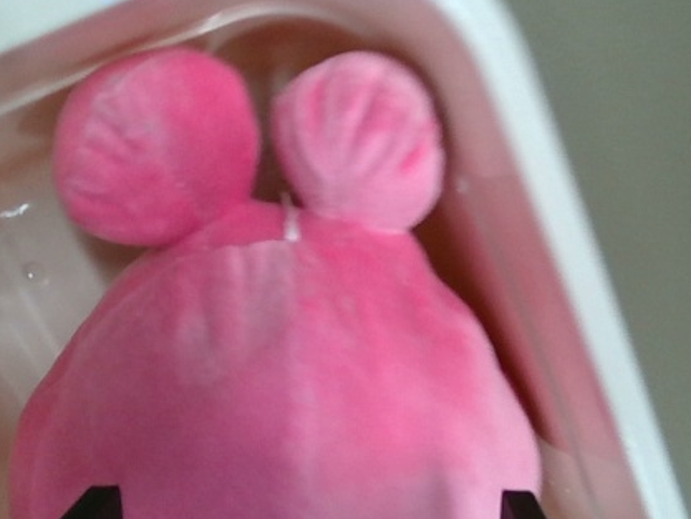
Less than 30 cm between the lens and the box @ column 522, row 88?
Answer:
yes
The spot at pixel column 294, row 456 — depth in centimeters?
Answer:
approx. 17.1 cm
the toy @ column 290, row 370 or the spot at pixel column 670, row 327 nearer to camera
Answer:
the toy @ column 290, row 370
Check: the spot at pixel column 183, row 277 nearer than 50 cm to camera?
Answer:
yes
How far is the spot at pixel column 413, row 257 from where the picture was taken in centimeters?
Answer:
approx. 21.6 cm
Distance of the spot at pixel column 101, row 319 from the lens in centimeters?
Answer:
approx. 19.5 cm
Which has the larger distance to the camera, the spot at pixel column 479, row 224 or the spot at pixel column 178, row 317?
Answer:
the spot at pixel column 479, row 224
